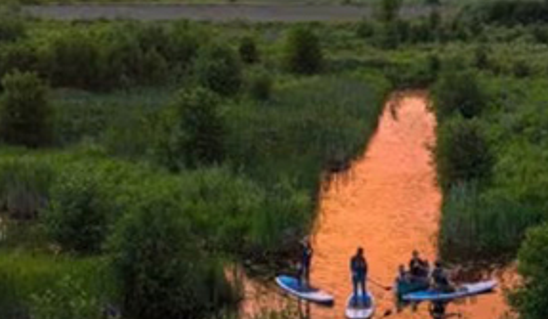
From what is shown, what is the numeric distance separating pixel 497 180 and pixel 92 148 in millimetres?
19022

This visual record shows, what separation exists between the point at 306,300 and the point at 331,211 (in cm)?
1262

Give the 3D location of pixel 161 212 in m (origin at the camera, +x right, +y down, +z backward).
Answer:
(-3.18, 1.51, -31.60)

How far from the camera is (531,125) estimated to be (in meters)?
56.1

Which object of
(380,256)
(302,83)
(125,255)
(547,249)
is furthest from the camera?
(302,83)

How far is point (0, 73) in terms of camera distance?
238 ft

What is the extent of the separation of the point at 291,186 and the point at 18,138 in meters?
15.9

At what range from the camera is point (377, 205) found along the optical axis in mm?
47226

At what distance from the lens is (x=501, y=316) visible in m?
32.0

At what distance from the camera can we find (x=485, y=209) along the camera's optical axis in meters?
40.4

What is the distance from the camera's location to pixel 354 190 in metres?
50.2

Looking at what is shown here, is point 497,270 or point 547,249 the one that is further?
point 497,270

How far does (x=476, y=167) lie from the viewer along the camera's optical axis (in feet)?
150

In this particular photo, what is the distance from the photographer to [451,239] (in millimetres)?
40017

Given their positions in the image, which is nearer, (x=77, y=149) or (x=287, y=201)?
(x=287, y=201)

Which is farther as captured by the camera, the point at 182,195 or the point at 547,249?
the point at 182,195

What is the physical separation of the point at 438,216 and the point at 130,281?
16651 mm

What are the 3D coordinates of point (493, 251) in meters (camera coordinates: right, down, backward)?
(8.03, 3.39, -39.14)

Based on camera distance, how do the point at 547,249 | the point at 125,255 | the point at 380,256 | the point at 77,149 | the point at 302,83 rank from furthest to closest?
the point at 302,83
the point at 77,149
the point at 380,256
the point at 125,255
the point at 547,249

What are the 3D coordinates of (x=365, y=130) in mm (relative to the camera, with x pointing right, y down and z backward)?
(5240, -1628, -61683)

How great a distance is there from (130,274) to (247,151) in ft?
61.4

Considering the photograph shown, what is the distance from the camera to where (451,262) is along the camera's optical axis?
38.3 metres

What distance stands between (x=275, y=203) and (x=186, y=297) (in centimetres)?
927
